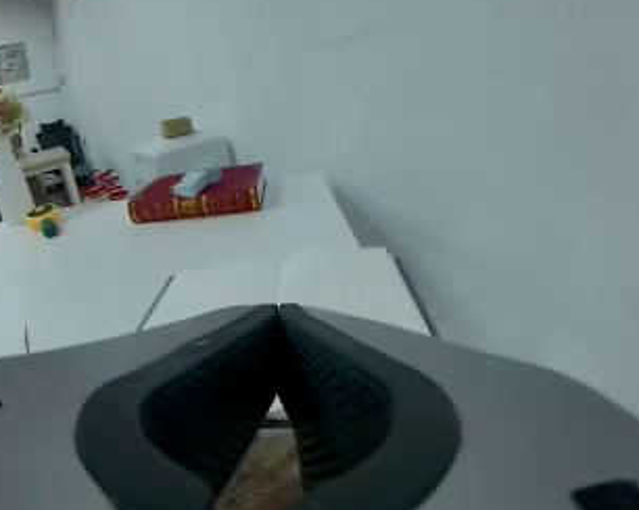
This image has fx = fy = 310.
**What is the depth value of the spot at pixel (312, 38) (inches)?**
approx. 24.5 inches

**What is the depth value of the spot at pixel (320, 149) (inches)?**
approx. 30.9 inches

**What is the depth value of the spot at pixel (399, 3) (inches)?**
approx. 18.3 inches

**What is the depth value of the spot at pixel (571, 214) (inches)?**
approx. 19.3 inches

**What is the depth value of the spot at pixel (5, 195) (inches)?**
approx. 23.4 inches

